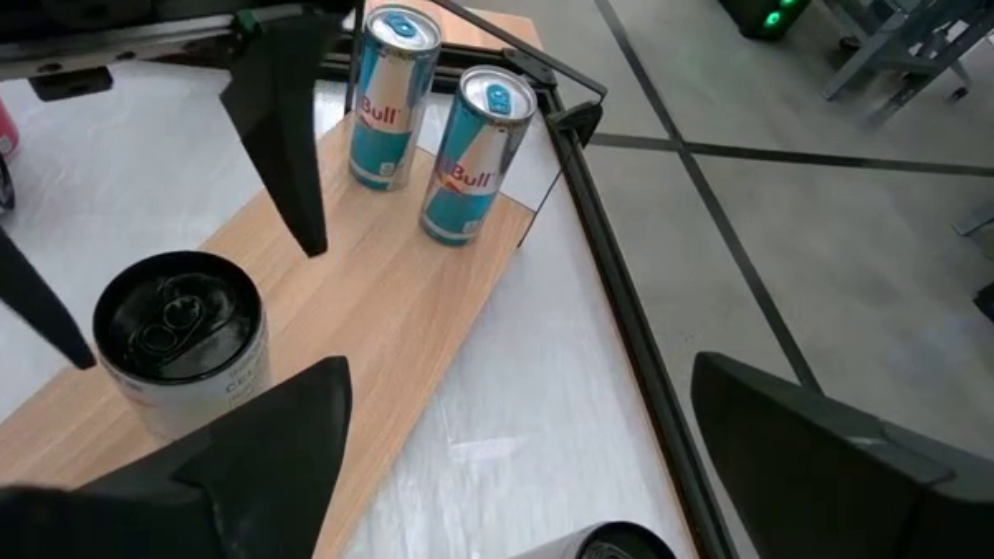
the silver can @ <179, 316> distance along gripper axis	0.077 m
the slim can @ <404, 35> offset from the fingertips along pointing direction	0.295 m
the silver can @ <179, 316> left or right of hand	left
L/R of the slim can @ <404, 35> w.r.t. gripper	left
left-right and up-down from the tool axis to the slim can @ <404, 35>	left: 0.051 m; up: 0.095 m
